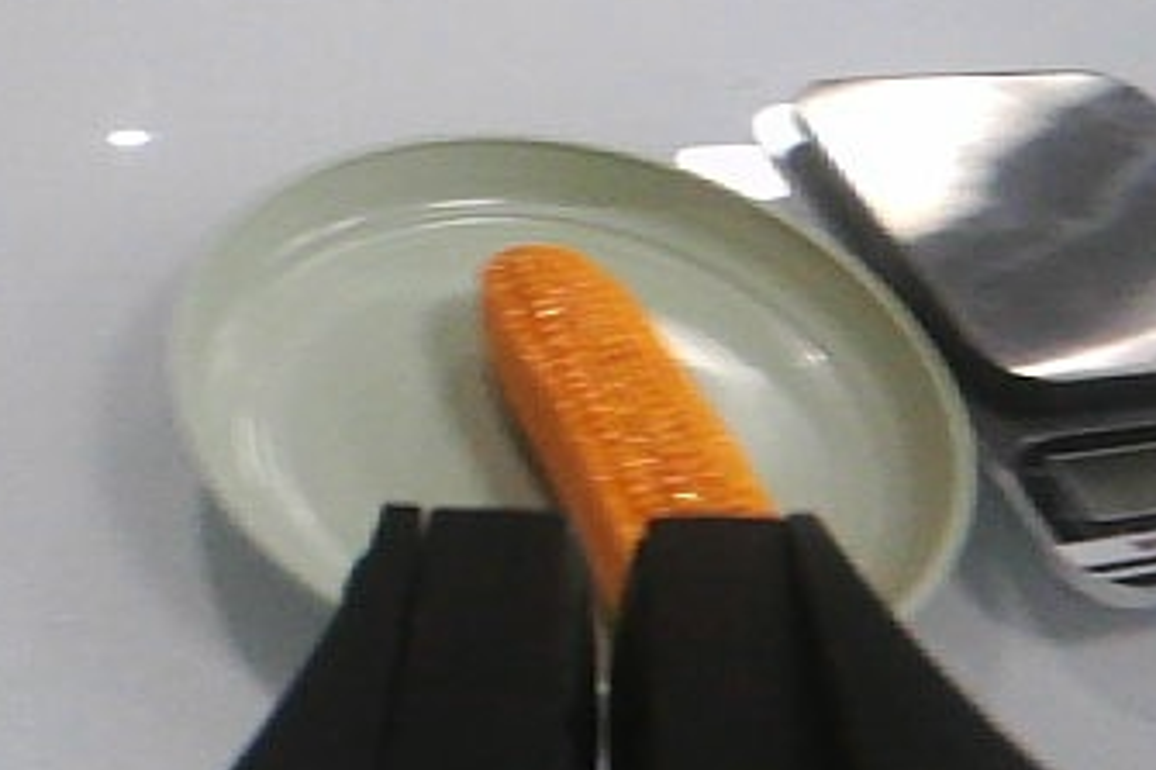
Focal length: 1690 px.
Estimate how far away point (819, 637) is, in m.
0.10
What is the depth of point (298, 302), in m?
0.44
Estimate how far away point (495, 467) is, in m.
0.41
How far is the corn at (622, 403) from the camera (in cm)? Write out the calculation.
Physical size ~ 4.3 cm
Edges: (525, 452), (689, 370)
Apparent size = sqrt((689 - 525)**2 + (452 - 370)**2) = 183 px
Depth = focal length * physical size / apparent size = 1690 * 4.3 / 183 = 39.7 cm
